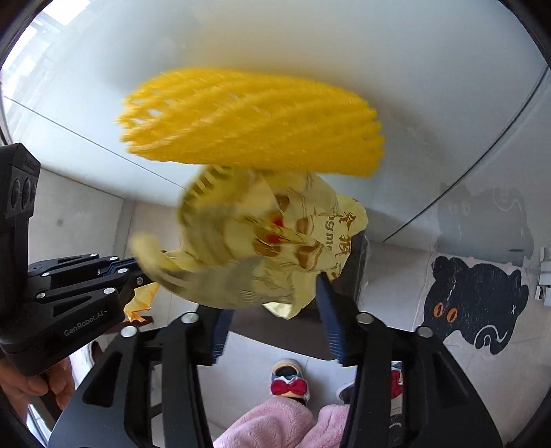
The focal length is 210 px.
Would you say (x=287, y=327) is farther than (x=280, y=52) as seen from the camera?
Yes

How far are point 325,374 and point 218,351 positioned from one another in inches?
25.85

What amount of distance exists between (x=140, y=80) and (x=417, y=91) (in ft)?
0.470

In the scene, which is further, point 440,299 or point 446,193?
point 440,299

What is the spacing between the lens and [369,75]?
0.064m

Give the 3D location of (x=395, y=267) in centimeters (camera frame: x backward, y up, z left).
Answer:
(-53.9, -11.8, -35.3)

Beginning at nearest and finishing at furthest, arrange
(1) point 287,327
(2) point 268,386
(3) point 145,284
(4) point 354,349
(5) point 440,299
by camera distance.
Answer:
(4) point 354,349 < (3) point 145,284 < (1) point 287,327 < (5) point 440,299 < (2) point 268,386

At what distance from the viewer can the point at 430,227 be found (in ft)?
0.860

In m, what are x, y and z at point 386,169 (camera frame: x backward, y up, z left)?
(-0.140, 0.044, -0.085)

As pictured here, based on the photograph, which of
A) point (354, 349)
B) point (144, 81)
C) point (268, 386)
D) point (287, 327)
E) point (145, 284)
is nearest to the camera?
point (354, 349)

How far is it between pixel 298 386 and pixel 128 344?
2.062ft

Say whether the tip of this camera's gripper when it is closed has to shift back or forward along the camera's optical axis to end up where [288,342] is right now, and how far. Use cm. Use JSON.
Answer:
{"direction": "forward", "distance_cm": 13.8}

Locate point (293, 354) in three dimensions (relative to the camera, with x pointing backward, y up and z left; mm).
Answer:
(-592, -411, -60)

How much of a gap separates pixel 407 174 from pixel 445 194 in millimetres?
52

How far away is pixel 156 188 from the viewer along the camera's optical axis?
44.6cm

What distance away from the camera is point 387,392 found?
3.8 centimetres

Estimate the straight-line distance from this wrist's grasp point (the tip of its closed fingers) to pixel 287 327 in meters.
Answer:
0.221

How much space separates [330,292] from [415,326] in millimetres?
616

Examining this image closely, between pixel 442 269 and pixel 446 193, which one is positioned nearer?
pixel 446 193

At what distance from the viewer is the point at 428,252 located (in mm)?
508

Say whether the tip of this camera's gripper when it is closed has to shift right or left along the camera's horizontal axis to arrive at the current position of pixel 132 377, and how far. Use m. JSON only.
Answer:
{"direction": "left", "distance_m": 0.045}

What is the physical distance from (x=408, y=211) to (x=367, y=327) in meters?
0.205

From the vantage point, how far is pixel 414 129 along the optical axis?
0.086m

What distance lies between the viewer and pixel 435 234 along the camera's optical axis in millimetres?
292

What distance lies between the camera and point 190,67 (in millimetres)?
75

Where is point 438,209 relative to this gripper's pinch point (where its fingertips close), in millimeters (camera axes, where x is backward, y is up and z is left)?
(-52, 56, -178)

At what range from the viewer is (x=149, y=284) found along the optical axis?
12.8 cm
